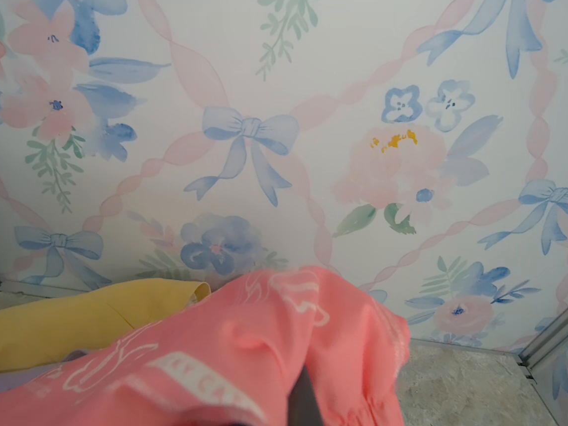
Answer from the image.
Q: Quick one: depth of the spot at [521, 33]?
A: The camera sees the spot at [521, 33] at a depth of 0.446m.
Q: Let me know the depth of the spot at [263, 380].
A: The spot at [263, 380] has a depth from the camera of 0.090m.
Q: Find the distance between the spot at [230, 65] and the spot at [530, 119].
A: Going straight from the spot at [230, 65] to the spot at [530, 119] covers 0.465m.
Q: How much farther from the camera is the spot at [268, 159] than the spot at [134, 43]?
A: The front-to-back separation from the spot at [134, 43] back to the spot at [268, 159] is 0.113m.
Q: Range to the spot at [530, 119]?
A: The z-distance from the camera to the spot at [530, 119] is 0.520m.
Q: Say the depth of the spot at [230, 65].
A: The depth of the spot at [230, 65] is 0.437m.
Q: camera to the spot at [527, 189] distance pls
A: The distance from the camera to the spot at [527, 189] comes out to 0.597m.
